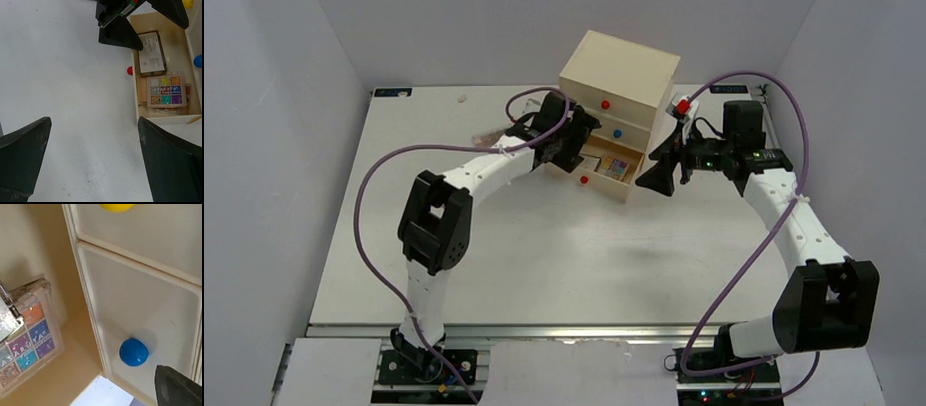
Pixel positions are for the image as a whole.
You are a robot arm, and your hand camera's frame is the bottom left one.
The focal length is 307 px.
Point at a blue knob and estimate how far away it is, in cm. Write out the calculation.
Pixel: (133, 351)
Opposite edges: (122, 342), (143, 363)
Size in pixels = sqrt((143 - 122)^2 + (363 - 342)^2) = 30 px
Real size ≈ 1.9 cm
Depth = focal length * real size / size in pixels = 307 * 1.9 / 30 = 19.4 cm
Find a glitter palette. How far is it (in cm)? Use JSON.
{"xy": [24, 347], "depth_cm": 24.9}
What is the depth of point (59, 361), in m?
0.296
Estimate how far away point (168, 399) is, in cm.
12.3
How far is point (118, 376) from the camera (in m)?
0.267
